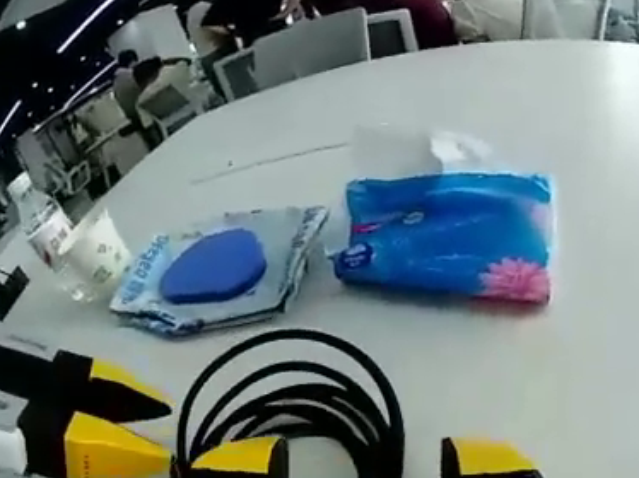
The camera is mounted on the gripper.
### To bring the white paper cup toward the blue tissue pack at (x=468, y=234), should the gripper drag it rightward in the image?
yes

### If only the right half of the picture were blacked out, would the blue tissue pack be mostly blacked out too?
yes

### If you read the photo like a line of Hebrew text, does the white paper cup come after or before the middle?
after

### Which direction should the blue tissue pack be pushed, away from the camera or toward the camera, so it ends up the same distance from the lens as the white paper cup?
away from the camera

